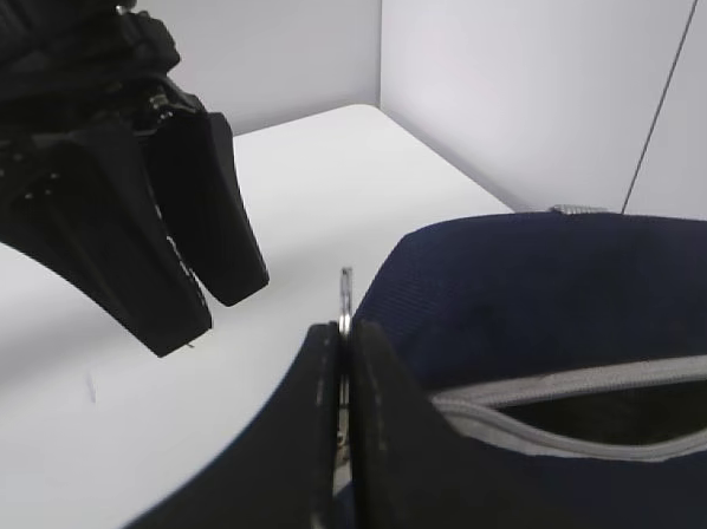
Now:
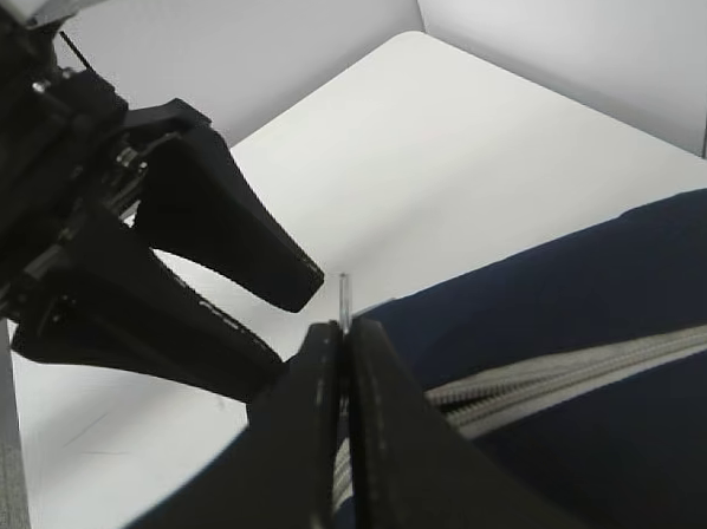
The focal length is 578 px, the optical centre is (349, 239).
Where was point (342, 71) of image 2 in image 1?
[293, 117]
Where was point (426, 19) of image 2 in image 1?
[382, 99]
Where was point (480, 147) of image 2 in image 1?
[409, 215]
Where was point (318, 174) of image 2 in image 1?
[249, 198]
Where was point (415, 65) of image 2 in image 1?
[363, 131]
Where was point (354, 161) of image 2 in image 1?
[287, 195]
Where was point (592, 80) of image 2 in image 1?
[515, 188]
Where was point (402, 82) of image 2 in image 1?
[349, 141]
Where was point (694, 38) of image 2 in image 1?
[610, 171]
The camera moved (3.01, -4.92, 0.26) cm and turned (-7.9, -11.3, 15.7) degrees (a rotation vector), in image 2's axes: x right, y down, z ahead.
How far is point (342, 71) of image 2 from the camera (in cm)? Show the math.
Match in image 1: (293, 117)
Lens distortion: small
With the camera's turn undone = (293, 117) rotated by (7.9, 11.3, -15.7) degrees = (363, 37)
Parallax in y = 37 - 71 = -34 px
Pixels from centre = 37 - 239 = -202 px
Depth = (focal length * move down - pixels from centre * move ahead) / parallax = (578 * (-4.92) - (-202) * 0.26) / (-34) = (-2843.76 - (-52.52)) / (-34) = -2791.24 / (-34) = 82.1 cm
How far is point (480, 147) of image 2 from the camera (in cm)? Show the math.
Match in image 1: (409, 215)
Lens distortion: small
With the camera's turn undone = (409, 215) rotated by (7.9, 11.3, -15.7) degrees = (508, 100)
Parallax in y = 100 - 147 = -47 px
Pixels from centre = 100 - 239 = -139 px
Depth = (focal length * move down - pixels from centre * move ahead) / parallax = (578 * (-4.92) - (-139) * 0.26) / (-47) = (-2843.76 - (-36.14)) / (-47) = -2807.62 / (-47) = 59.7 cm
